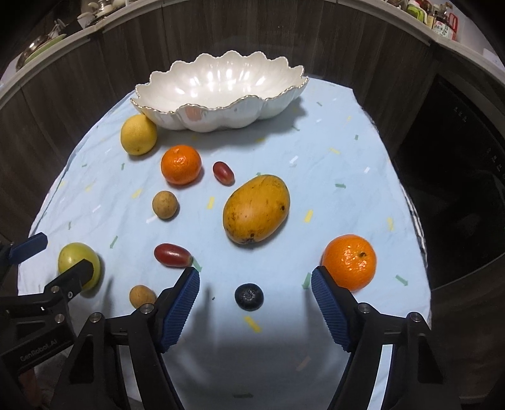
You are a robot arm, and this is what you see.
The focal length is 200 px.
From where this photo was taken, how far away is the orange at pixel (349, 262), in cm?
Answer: ~12.8cm.
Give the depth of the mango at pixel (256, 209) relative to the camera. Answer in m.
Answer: ~0.148m.
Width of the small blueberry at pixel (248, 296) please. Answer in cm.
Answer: ~2.2cm.
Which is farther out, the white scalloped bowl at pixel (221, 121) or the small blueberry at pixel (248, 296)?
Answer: The white scalloped bowl.
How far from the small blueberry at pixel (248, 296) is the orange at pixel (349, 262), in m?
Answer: ~0.079m.
